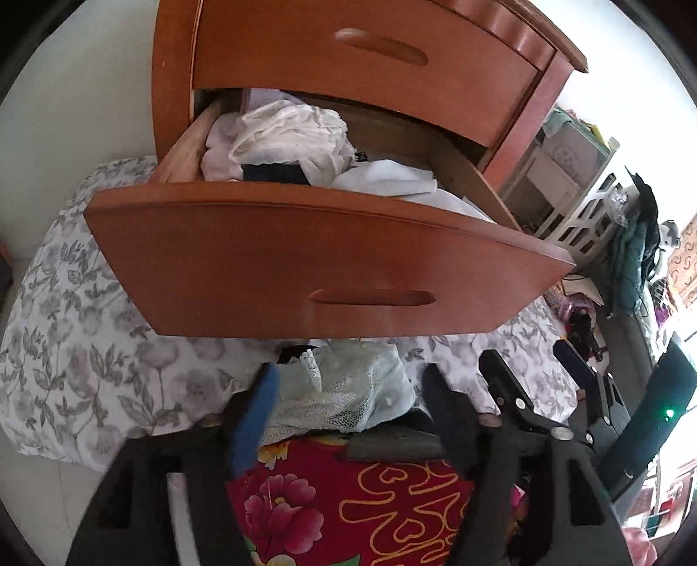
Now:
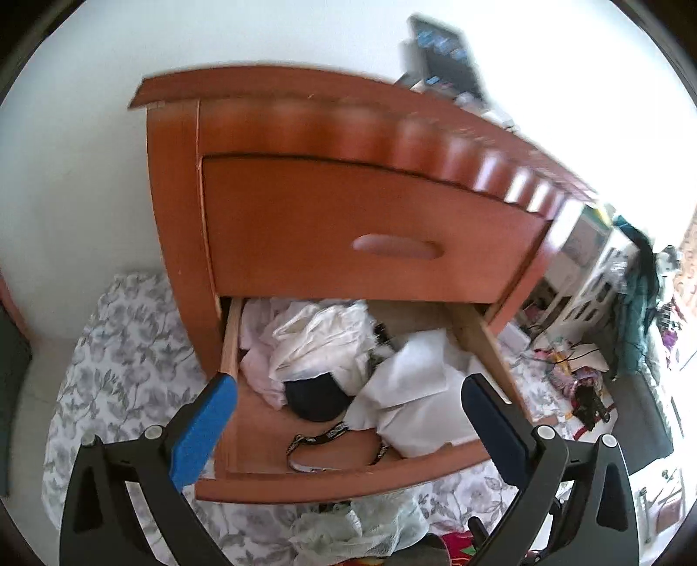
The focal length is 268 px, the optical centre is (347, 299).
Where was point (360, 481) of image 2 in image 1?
[313, 195]
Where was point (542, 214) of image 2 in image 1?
[532, 61]
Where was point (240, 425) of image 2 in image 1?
hidden
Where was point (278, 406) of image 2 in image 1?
hidden
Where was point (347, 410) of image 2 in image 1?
hidden
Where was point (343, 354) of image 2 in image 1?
[315, 147]
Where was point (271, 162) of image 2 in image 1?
out of view
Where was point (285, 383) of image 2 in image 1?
[245, 168]
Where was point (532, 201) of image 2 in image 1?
[520, 42]
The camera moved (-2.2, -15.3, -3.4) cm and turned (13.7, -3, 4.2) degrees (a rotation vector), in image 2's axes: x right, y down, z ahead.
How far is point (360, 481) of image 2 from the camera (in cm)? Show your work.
Same point in image 1: (313, 195)
Lens distortion: too large to triangulate
Depth: about 16.4 cm
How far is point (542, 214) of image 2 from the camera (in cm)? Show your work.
Same point in image 1: (532, 61)
Lens distortion: too large to triangulate
Depth: about 24.7 cm
